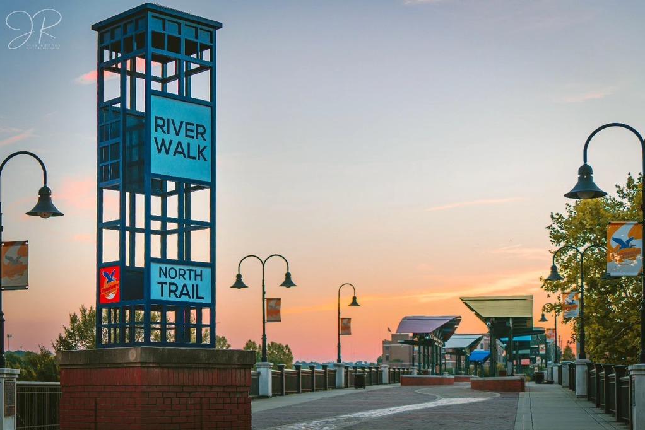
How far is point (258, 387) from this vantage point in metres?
36.0

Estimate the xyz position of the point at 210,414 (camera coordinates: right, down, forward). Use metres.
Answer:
(-1.55, 2.76, 12.21)

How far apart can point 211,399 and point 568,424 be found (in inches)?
499

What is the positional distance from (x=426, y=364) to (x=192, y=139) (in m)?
55.4

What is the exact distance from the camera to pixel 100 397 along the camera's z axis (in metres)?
12.0

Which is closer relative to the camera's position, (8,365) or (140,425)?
(140,425)

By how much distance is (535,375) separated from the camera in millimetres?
67121

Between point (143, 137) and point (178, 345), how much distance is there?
9.81ft

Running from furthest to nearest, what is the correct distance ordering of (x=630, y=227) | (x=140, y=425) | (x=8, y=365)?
(x=8, y=365)
(x=630, y=227)
(x=140, y=425)

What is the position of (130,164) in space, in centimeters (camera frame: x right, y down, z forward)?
(-274, -73, 1264)

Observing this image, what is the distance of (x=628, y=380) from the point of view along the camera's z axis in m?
20.0

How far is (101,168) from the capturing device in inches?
501

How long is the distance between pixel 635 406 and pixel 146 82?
11.4m

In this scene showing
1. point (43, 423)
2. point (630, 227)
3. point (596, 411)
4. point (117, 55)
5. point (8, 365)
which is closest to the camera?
point (117, 55)

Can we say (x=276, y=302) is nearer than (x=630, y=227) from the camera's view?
No

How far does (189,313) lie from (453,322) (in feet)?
186

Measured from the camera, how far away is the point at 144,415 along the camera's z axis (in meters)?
11.5

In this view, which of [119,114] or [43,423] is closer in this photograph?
[119,114]

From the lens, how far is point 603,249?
153 feet

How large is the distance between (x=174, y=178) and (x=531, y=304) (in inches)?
1484

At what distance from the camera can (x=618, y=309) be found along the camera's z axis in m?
45.0

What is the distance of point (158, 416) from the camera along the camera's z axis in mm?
11624

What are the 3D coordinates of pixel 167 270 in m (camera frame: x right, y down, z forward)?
(-2.14, 0.76, 12.20)
